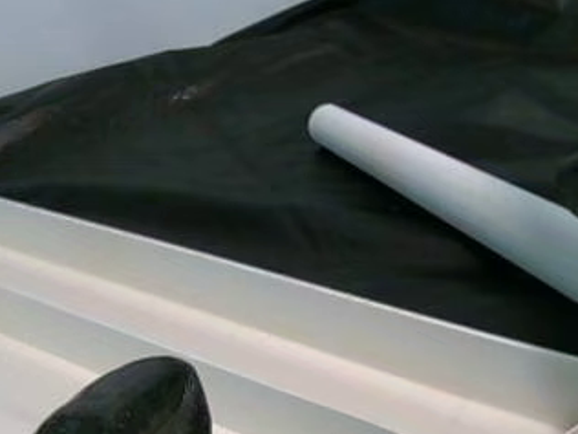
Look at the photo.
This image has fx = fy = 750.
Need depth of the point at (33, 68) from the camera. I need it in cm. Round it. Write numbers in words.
Fifty-eight centimetres.
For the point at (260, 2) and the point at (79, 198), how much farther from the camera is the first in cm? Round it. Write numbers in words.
Twenty-two centimetres.
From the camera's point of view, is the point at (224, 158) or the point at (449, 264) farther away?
The point at (224, 158).
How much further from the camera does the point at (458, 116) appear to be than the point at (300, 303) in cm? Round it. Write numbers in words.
Eighteen centimetres.
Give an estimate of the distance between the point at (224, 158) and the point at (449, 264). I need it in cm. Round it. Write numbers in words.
Sixteen centimetres.
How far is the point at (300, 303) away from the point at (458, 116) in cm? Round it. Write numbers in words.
Twenty-two centimetres.
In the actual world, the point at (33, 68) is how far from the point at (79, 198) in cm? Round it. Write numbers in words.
Twenty-one centimetres.
